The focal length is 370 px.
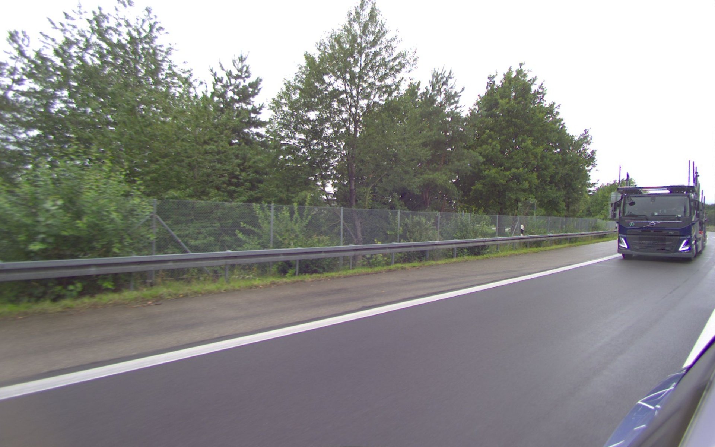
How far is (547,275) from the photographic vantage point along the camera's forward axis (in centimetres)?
1056

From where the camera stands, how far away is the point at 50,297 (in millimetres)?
6741

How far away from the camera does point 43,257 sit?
670 centimetres

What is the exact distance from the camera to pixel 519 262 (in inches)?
543

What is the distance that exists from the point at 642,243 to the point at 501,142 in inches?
533

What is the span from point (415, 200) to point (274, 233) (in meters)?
13.6

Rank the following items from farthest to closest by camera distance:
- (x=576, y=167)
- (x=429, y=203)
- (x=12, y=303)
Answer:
1. (x=576, y=167)
2. (x=429, y=203)
3. (x=12, y=303)

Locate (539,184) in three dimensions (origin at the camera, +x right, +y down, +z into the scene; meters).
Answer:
(14.87, -2.64, 29.44)

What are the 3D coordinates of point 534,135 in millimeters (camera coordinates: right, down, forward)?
(12965, -5761, 26425)

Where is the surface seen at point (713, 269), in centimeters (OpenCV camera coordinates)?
(1151, 155, 1180)

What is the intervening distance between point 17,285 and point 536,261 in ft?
49.8

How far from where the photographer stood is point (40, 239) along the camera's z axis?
259 inches

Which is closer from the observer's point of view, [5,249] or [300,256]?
[5,249]

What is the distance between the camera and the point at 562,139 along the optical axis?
30457mm

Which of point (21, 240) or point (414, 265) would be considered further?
point (414, 265)

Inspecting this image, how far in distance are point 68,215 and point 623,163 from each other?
19243 mm

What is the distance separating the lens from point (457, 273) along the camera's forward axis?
10.8 meters

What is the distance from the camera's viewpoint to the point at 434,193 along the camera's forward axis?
22812mm

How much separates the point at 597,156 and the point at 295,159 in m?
31.0

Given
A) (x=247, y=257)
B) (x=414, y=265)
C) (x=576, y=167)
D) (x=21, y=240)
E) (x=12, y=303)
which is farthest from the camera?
(x=576, y=167)

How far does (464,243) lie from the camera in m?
15.3

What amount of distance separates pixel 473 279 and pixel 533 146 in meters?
22.5

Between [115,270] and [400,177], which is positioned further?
[400,177]
